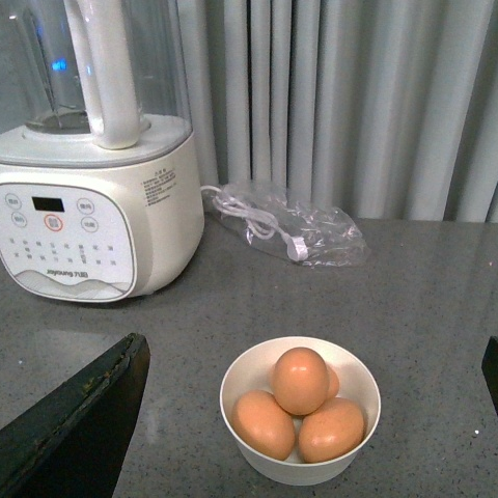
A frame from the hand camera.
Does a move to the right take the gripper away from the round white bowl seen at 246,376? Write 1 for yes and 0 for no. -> 1
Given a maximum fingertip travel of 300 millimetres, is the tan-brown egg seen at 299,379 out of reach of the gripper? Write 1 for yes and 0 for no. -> 0
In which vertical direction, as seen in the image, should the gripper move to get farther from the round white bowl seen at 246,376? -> up
